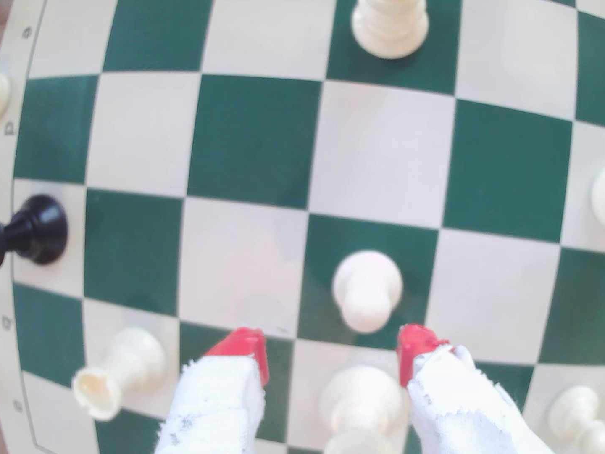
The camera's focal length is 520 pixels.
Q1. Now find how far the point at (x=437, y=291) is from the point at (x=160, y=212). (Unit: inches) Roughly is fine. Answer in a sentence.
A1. The point at (x=437, y=291) lies at a distance from the point at (x=160, y=212) of about 3 inches.

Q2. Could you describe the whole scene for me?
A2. A green and white chessboard is seen from above, with several white pieces and a black piece at the left edge. Two gripper fingers with red tips and white, frayed-looking coverings reach in from the bottom. A white pawn stands on a green square just beyond the fingertips.

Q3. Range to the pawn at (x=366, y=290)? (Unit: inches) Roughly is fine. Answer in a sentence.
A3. The distance between the lens and the pawn at (x=366, y=290) is 5 inches.

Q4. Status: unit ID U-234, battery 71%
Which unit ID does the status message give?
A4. The unit ID is U-234.

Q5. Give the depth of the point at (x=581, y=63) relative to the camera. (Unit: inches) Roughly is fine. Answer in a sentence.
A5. By my estimate, the point at (x=581, y=63) is 5 inches from the camera.

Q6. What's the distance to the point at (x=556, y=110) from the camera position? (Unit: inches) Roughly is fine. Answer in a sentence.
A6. Relative to the camera, the point at (x=556, y=110) sits at a depth of 5 inches.

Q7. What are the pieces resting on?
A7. They are on a chessboard with green and white squares.

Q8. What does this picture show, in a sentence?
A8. It shows a gripper with red-tipped fingers over a chessboard that has mostly white pieces in view.

